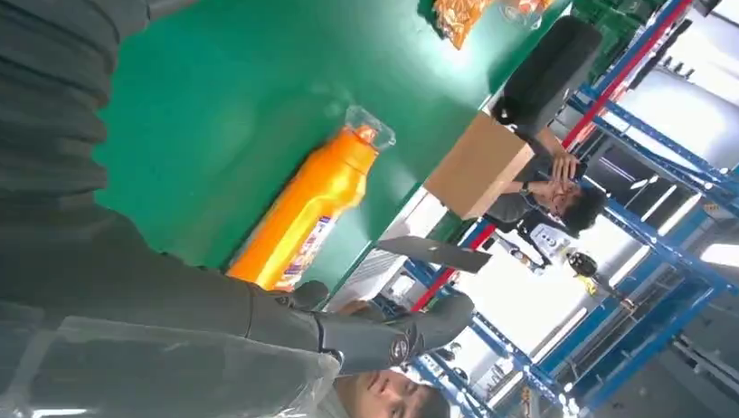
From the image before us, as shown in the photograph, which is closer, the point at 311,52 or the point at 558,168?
the point at 311,52

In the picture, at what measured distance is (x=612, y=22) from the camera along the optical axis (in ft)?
8.966

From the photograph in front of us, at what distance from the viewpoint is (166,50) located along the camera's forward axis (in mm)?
226

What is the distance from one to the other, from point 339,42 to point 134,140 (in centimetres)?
18.6

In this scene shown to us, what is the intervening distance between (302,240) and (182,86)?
208 millimetres

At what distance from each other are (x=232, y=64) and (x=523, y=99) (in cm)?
76.3

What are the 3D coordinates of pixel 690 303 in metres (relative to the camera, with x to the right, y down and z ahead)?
(1.888, 0.556, 2.238)

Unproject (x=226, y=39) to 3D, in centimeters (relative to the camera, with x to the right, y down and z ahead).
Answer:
(-9.2, -10.9, 25.2)

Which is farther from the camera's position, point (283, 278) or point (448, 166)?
point (448, 166)

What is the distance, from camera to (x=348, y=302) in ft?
3.782

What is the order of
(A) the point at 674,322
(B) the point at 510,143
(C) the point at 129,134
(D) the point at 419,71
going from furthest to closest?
1. (A) the point at 674,322
2. (B) the point at 510,143
3. (D) the point at 419,71
4. (C) the point at 129,134

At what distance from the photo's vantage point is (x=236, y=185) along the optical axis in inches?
14.34

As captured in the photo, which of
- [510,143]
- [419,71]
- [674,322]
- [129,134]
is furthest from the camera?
[674,322]

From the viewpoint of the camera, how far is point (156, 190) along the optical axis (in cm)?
29.1

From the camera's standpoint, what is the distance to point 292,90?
338 mm

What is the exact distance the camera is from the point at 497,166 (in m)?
0.835

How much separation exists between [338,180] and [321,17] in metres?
0.157

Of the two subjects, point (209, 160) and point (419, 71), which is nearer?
point (209, 160)

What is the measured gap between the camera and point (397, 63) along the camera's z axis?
1.470 feet

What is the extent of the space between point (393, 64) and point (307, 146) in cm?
13.7

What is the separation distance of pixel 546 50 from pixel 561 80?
7.1 centimetres

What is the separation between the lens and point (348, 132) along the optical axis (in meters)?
0.415

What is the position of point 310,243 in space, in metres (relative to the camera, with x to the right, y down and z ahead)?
(-0.064, 0.038, 0.431)
